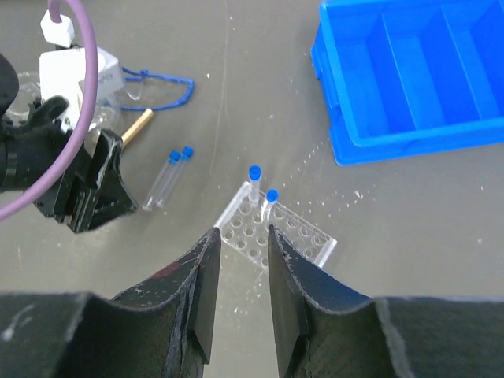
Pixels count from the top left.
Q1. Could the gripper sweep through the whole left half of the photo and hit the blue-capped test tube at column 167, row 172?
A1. yes

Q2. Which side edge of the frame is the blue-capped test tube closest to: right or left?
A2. left

